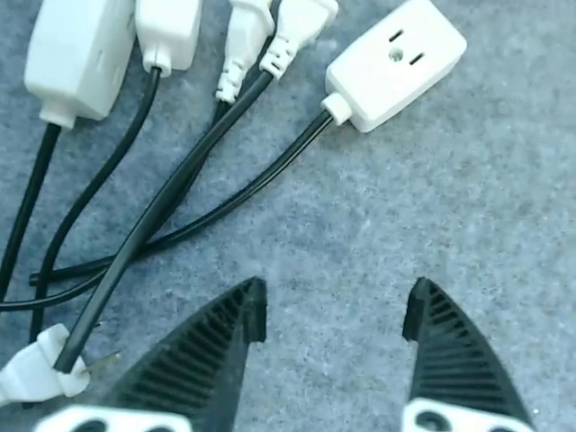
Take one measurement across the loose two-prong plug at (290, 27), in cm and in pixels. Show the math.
Actual size ≈ 1.5 cm
Endpoints: (278, 16), (308, 43)
Apparent size = √((308 − 278)² + (43 − 16)²) = 40 px
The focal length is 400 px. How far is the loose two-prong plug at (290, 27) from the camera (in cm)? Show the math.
Distance = focal length × actual size / apparent size = 400 × 1.5 / 40 = 15.0 cm
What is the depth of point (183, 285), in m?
0.152
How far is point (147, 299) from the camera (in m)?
0.151
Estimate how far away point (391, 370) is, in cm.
15.3
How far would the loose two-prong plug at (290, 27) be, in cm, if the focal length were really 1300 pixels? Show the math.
Distance = focal length × actual size / apparent size = 1300 × 1.5 / 40 = 48.8 cm
